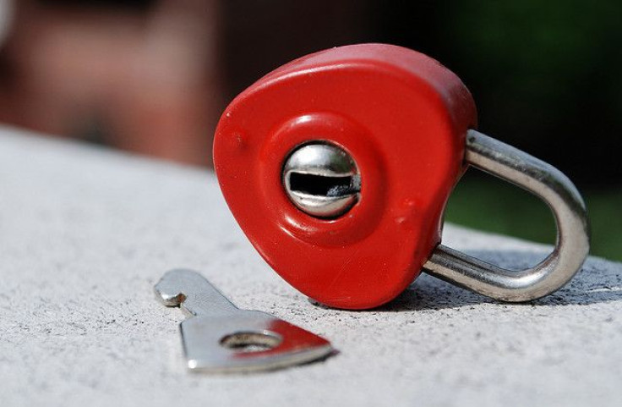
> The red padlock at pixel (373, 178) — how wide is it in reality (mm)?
Just about 32mm.
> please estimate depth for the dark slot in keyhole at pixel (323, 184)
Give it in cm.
About 16.2cm from the camera.
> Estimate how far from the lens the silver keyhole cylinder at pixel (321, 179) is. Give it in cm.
Its depth is about 16.2cm.
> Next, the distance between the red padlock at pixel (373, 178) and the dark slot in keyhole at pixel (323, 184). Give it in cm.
It comes to 0.7cm.
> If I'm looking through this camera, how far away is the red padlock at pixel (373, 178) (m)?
Looks like 0.158m.
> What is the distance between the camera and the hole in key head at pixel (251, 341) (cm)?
Looks like 15.6cm.
